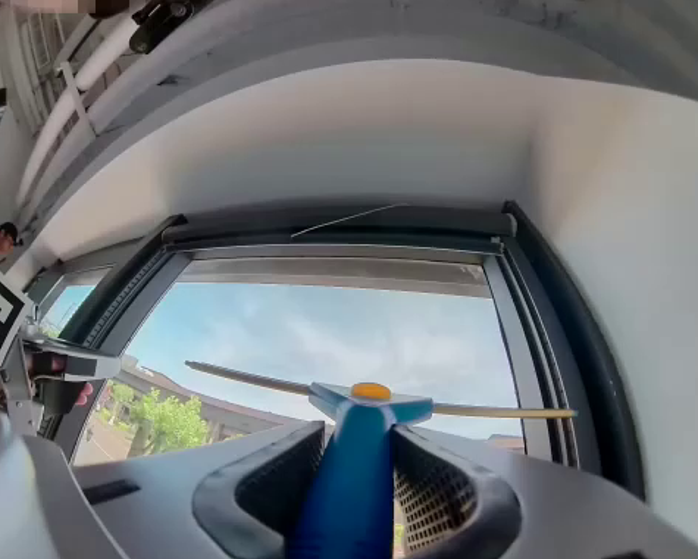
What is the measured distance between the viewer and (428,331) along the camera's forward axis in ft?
1.386

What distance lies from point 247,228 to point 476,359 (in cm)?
52.8

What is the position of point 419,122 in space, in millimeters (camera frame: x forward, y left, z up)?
(366, -124, 293)

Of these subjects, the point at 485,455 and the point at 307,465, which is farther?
the point at 307,465

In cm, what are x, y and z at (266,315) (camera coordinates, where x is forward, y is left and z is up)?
(52.2, 20.3, -8.4)

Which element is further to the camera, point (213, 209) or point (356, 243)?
point (213, 209)

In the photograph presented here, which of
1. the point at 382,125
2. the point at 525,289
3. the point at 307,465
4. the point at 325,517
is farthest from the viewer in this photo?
the point at 382,125

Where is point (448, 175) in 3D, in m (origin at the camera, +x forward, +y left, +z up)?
(0.417, -0.199, 0.216)

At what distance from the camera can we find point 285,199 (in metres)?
0.524

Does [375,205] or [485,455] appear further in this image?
[375,205]

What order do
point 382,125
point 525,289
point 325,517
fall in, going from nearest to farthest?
point 325,517
point 525,289
point 382,125

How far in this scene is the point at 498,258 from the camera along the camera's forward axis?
35.5 cm

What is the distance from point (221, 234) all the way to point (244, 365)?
0.297 m

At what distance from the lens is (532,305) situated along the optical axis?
0.796ft

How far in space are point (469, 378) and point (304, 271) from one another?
43.8 centimetres

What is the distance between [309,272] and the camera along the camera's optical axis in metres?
0.550

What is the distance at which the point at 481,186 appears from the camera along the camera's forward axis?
1.351ft

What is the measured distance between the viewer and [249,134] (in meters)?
0.428

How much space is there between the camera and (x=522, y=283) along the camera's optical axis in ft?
0.910

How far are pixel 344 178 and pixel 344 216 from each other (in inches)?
4.60

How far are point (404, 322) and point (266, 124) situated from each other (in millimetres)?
503

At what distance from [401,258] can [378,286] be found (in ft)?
0.284

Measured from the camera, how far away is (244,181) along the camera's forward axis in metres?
0.507
